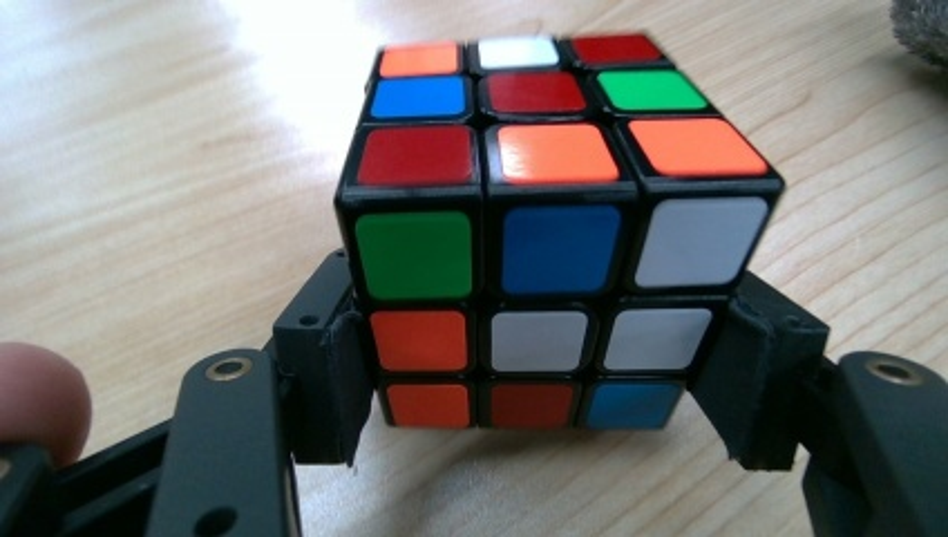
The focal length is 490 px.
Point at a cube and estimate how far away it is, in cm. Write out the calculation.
Pixel: (548, 236)
Edge pixels: (340, 231), (761, 231)
Size in the image = 761 - 340 = 421 px
True size ≈ 5.5 cm
Depth = focal length · true size / size in the image = 490 · 5.5 / 421 = 6.4 cm
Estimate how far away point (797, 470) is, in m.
0.100
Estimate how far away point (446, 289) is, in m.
0.069
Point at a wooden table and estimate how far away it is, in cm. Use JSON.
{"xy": [157, 191], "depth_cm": 15.6}
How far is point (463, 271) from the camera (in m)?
0.067
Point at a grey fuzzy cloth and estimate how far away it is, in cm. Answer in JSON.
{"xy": [922, 27], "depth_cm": 16.0}
